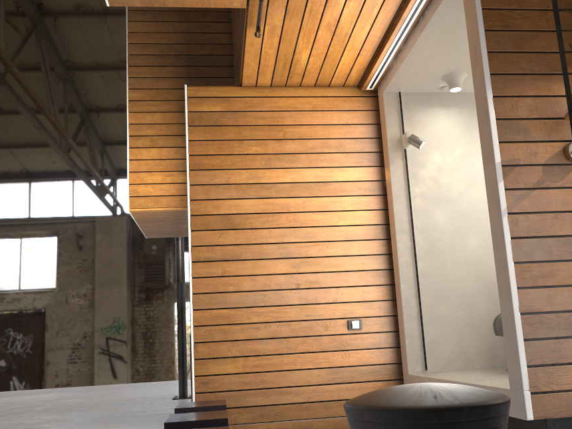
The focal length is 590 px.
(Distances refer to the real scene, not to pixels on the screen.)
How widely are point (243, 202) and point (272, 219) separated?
0.29 metres

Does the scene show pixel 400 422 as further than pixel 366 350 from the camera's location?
No

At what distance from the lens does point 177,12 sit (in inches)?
265

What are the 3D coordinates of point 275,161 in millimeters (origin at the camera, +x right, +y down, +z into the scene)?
(-91, -469, 5224)

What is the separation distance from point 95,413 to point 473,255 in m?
5.47

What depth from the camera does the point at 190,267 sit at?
4.94 metres

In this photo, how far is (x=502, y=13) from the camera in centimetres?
342

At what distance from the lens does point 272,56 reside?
482 cm

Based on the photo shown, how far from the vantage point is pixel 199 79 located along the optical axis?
21.6ft

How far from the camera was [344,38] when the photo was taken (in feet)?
15.1

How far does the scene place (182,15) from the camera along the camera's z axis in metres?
6.72

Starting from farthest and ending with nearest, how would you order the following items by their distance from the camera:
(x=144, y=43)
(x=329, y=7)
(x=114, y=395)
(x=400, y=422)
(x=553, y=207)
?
1. (x=114, y=395)
2. (x=144, y=43)
3. (x=329, y=7)
4. (x=553, y=207)
5. (x=400, y=422)

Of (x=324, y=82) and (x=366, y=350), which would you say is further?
(x=324, y=82)

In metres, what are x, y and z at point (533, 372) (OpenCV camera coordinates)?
(1.26, 0.81, 2.98)

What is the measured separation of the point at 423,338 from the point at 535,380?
186cm

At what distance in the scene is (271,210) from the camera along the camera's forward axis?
5.12 meters

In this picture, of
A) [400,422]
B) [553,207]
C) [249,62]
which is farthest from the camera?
[249,62]

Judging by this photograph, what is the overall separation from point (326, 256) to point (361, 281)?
37 cm

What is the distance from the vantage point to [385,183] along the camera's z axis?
5.29m

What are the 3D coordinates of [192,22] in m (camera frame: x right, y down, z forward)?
(-1.05, -2.17, 6.74)

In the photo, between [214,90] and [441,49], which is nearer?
[441,49]

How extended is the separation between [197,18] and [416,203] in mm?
3414

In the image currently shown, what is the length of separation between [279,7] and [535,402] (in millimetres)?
2972
